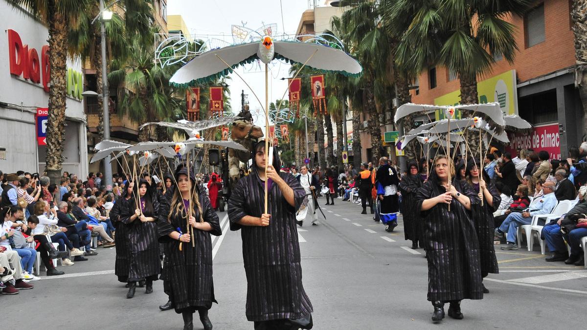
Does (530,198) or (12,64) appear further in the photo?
(12,64)

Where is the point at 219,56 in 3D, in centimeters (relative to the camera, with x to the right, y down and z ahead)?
(-71, -104, 604)

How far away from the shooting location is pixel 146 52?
34.2m

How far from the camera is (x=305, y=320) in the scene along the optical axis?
542cm

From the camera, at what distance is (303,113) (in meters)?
72.2

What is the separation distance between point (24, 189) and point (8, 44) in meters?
10.7

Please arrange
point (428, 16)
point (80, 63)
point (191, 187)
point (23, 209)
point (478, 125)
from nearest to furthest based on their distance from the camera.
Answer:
point (191, 187) < point (478, 125) < point (23, 209) < point (428, 16) < point (80, 63)

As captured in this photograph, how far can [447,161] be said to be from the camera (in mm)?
6637

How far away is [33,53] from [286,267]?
22.3 metres

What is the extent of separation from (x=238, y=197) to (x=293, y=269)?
781mm

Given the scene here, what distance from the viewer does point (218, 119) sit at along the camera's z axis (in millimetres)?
10227

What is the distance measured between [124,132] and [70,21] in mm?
22950

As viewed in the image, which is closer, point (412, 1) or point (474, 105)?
point (474, 105)

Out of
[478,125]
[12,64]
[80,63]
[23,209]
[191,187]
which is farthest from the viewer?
[80,63]

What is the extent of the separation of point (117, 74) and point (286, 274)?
3209cm

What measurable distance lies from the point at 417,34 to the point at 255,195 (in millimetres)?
15017

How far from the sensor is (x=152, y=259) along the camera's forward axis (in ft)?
28.9

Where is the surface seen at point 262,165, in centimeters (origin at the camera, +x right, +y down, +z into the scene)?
(-26, 0, 539)

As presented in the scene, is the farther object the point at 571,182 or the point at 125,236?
the point at 571,182

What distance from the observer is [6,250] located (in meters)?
10.0

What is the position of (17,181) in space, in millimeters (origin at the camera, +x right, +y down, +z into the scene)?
(-6104, 368, 13930)

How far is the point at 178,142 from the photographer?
774cm

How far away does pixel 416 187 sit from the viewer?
11211mm
